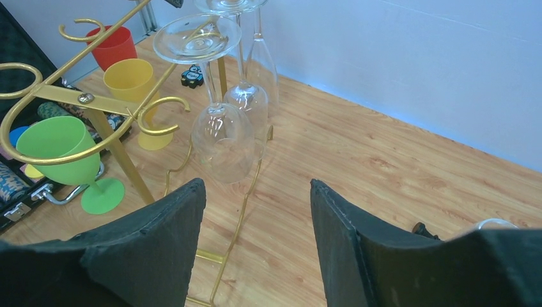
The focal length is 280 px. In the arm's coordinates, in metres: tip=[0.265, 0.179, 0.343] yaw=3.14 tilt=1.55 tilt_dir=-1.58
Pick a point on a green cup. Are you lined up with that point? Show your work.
Green cup: pixel (57, 137)
Going straight down, the gripper lands at: (255, 303)
Gap right in the image ≈ -0.303 m
Gap up in the image ≈ 0.193 m
Image right, in the arm's axes = (cos(yaw), sin(yaw)) = (cos(3.14), sin(3.14)) = (-1.000, 0.002)
Image up, in the arm's axes = (-sin(yaw), cos(yaw)) = (-0.002, -1.000)
Move = gap right × image right + gap up × image up = -0.303 × (-1.000, 0.002) + 0.193 × (-0.002, -1.000) = (0.303, -0.194) m
New position = tip + move = (0.265, 0.179) + (0.303, -0.194) = (0.568, -0.015) m
Length of the move = √(0.303² + (-0.194)²) = 0.360 m
Lined up (within 0.02 m)? 0.360 ≥ 0.02, so no
